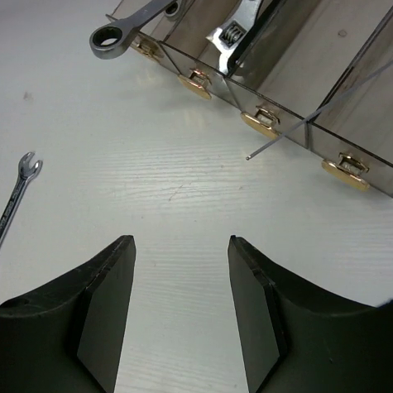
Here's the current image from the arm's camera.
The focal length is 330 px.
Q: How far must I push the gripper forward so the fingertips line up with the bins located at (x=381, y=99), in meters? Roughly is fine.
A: 0.17 meters.
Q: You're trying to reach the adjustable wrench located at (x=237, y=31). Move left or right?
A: The adjustable wrench located at (x=237, y=31)? right.
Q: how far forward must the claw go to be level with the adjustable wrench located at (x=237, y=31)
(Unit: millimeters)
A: Looks like 250 millimeters.
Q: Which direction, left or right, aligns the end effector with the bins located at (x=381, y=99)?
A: Easy: right.
